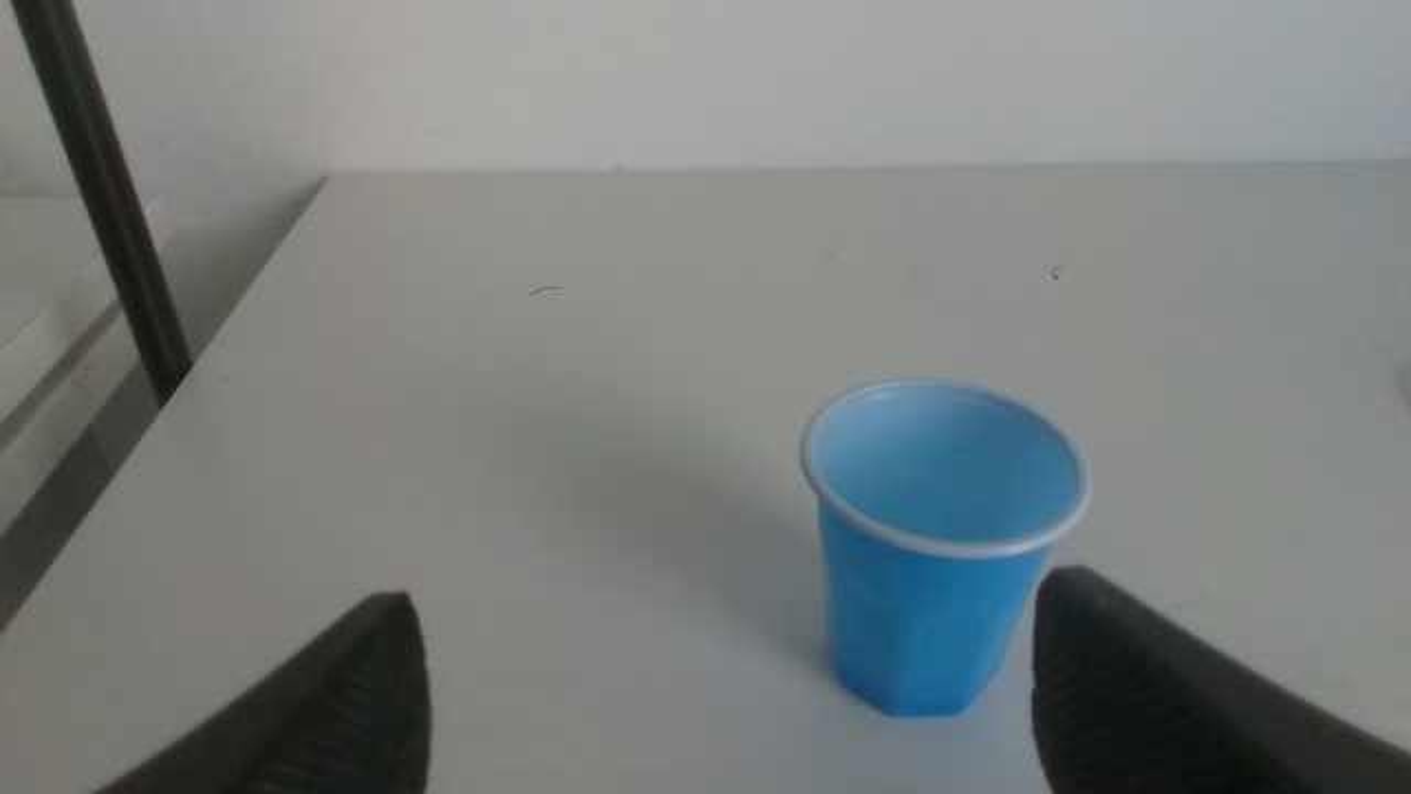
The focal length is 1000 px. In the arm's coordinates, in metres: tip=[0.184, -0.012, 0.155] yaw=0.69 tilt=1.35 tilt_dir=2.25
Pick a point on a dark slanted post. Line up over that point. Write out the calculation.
Dark slanted post: pixel (100, 188)
Where the gripper would land: below the picture
Error right in the picture ≈ -0.242 m
Error up in the picture ≈ 0.301 m
Picture right, in the arm's axes = (cos(yaw), sin(yaw)) = (cos(0.69), sin(0.69)) = (0.771, 0.637)
Picture up, in the arm's axes = (-sin(yaw), cos(yaw)) = (-0.637, 0.771)
Move = error right · picture right + error up · picture up = -0.242 · (0.771, 0.637) + 0.301 · (-0.637, 0.771) = (-0.378, 0.078) m
Goal = tip + move = (0.184, -0.012) + (-0.378, 0.078) = (-0.194, 0.066) m
Distance to move = √((-0.378)² + 0.078²) = 0.386 m
Lined up before moving (within 0.02 m)? 0.386 ≥ 0.02, so no
